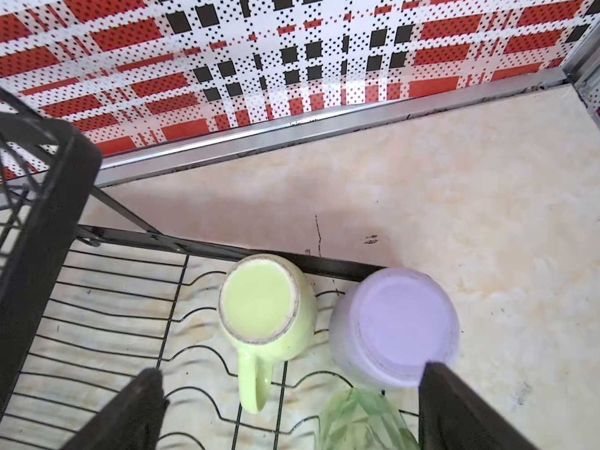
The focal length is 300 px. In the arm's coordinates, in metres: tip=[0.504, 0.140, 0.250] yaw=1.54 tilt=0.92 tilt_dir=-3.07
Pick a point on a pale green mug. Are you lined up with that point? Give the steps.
Pale green mug: at (266, 300)
Going straight down, the gripper lands at: (319, 382)
Gap right in the image ~ -0.032 m
Gap up in the image ~ 0.050 m
Image right, in the arm's axes = (cos(yaw), sin(yaw)) = (cos(1.54), sin(1.54)) = (0.031, 1.000)
Image up, in the arm's axes = (-sin(yaw), cos(yaw)) = (-1.000, 0.031)
Move = gap right * image right + gap up * image up = -0.032 * (0.031, 1.000) + 0.050 * (-1.000, 0.031) = (-0.051, -0.030) m
Target = tip + move = (0.504, 0.140) + (-0.051, -0.030) = (0.453, 0.110) m
Distance to move = sqrt((-0.051)**2 + (-0.030)**2) = 0.059 m
Lined up (within 0.02 m)? 0.059 >= 0.02, so no
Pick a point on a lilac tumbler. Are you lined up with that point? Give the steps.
Lilac tumbler: at (393, 323)
Going straight down, the gripper lands at: (319, 382)
Gap right in the image ~ 0.050 m
Gap up in the image ~ 0.031 m
Image right, in the arm's axes = (cos(yaw), sin(yaw)) = (cos(1.54), sin(1.54)) = (0.031, 1.000)
Image up, in the arm's axes = (-sin(yaw), cos(yaw)) = (-1.000, 0.031)
Move = gap right * image right + gap up * image up = 0.050 * (0.031, 1.000) + 0.031 * (-1.000, 0.031) = (-0.029, 0.051) m
Target = tip + move = (0.504, 0.140) + (-0.029, 0.051) = (0.475, 0.191) m
Distance to move = sqrt((-0.029)**2 + 0.051**2) = 0.059 m
Lined up (within 0.02 m)? 0.059 >= 0.02, so no
